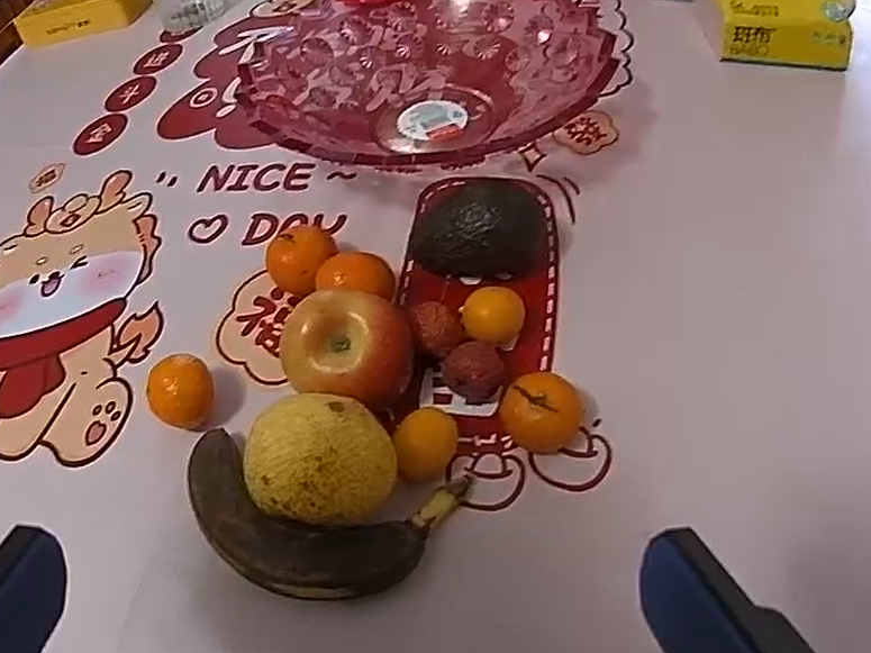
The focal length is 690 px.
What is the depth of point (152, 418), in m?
0.390
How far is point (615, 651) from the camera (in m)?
0.264
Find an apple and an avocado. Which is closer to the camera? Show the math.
Apple: at (347, 342), depth: about 33.5 cm
Avocado: at (478, 230), depth: about 37.1 cm
Compare the depths: 33.5 < 37.1
Closer to the camera: apple
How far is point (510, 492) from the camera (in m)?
0.322
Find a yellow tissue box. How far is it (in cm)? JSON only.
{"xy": [797, 23], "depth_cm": 45.4}
